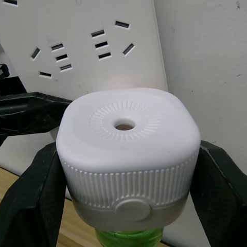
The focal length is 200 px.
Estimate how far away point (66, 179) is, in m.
0.08
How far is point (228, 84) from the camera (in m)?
0.14
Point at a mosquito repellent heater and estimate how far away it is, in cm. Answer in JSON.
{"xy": [127, 155], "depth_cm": 6.7}
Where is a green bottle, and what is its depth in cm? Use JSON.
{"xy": [128, 239], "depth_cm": 9.3}
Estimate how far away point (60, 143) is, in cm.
7.4
